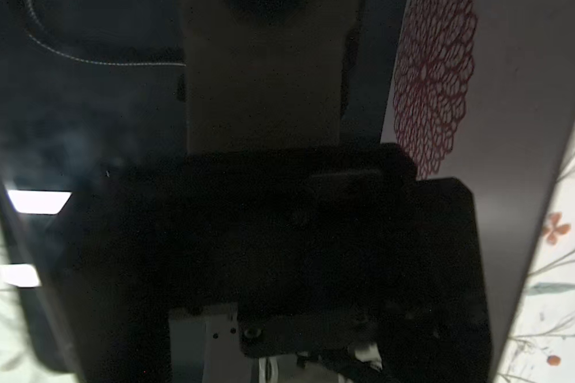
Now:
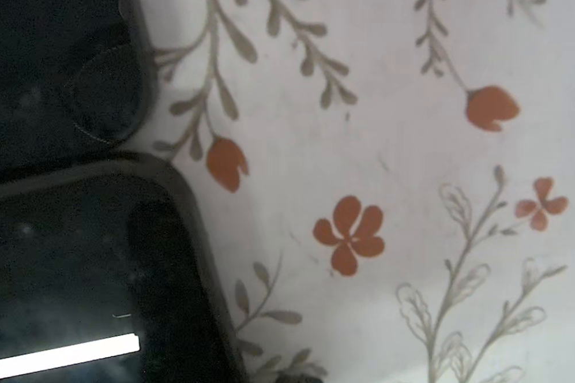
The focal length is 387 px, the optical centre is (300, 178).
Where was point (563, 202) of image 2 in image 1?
out of view
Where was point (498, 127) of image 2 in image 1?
out of view
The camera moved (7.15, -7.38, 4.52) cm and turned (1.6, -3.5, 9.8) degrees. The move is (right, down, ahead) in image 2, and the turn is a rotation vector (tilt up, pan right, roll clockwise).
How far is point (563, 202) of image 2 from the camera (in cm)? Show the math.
Same point in image 1: out of view, so can't triangulate
Estimated depth ≈ 9.2 cm
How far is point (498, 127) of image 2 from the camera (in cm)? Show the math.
Same point in image 1: out of view, so can't triangulate
Estimated depth ≈ 8.5 cm
